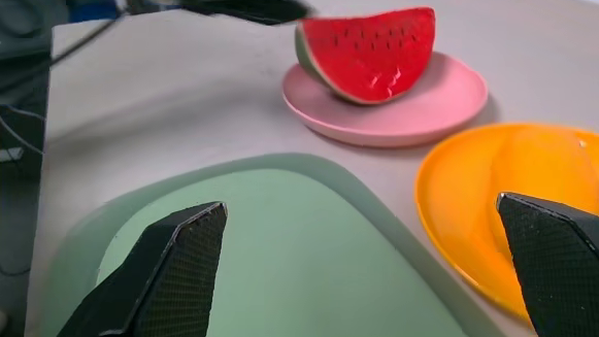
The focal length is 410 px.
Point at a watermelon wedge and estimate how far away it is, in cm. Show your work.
Pixel: (369, 58)
Endpoints: (364, 18), (372, 104)
Size in pixels = √((372 − 364)² + (104 − 18)²) = 86 px
Actual size ≈ 7.6 cm
Distance = focal length × actual size / size in pixels = 410 × 7.6 / 86 = 36.2 cm
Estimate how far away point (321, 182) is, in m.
0.295
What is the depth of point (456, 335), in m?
0.199
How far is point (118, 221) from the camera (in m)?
0.263
